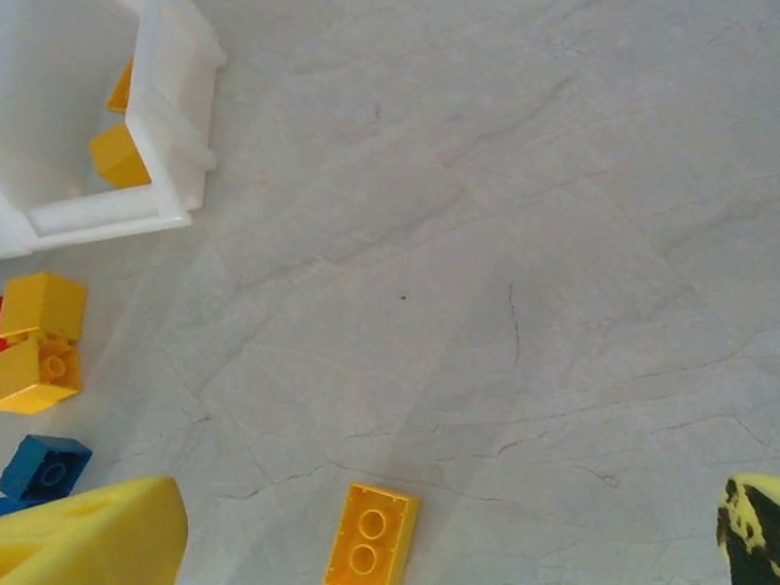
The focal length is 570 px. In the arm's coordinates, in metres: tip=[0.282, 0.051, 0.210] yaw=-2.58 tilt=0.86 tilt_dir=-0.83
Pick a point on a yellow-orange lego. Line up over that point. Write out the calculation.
Yellow-orange lego: pixel (371, 541)
Spot straight below the gripper: (537, 516)
Gap right in the image ≈ -0.077 m
Gap up in the image ≈ -0.010 m
Image right, in the arm's axes = (cos(yaw), sin(yaw)) = (cos(-2.58), sin(-2.58)) = (-0.846, -0.533)
Image up, in the arm's axes = (-sin(yaw), cos(yaw)) = (0.533, -0.846)
Move = gap right × image right + gap up × image up = -0.077 × (-0.846, -0.533) + (-0.010) × (0.533, -0.846) = (0.060, 0.050) m
Goal = tip + move = (0.282, 0.051) + (0.060, 0.050) = (0.342, 0.101) m
Distance to move = √(0.060² + 0.050²) = 0.078 m
Lined up to begin with (within 0.02 m)? 0.078 ≥ 0.02, so no
